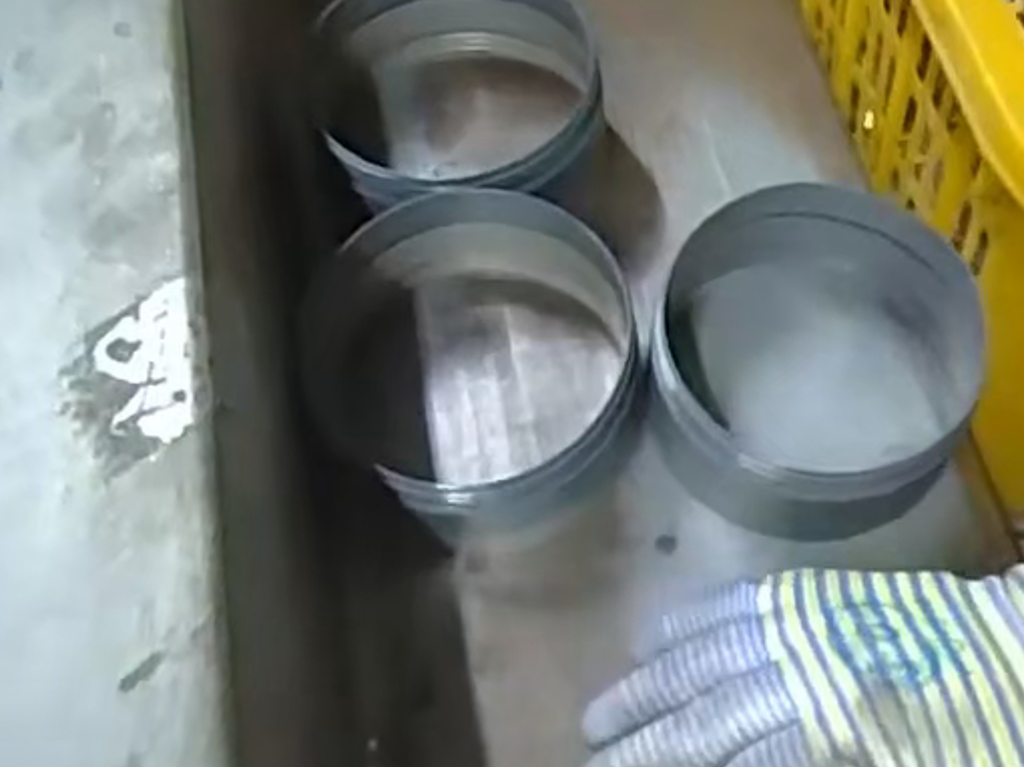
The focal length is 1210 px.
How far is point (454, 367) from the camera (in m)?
0.465
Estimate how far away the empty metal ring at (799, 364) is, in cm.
51.2
